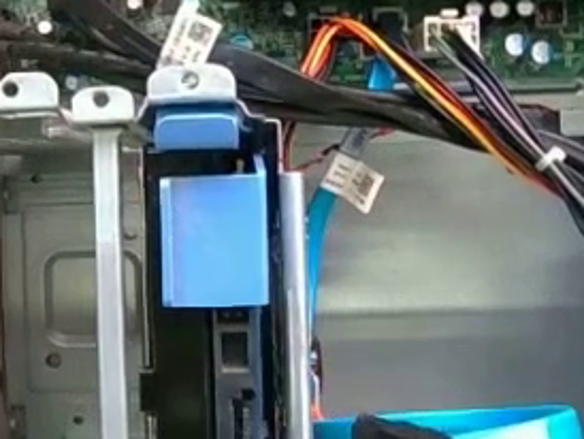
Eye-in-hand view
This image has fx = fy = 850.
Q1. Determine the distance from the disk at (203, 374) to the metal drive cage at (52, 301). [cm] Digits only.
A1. 16.1

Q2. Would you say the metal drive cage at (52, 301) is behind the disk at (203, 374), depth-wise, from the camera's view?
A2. yes

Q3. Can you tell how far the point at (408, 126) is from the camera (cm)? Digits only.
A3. 25.8

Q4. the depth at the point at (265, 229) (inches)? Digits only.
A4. 6.7

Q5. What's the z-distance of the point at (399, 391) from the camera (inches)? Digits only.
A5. 13.1

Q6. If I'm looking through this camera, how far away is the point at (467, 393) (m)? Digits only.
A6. 0.334

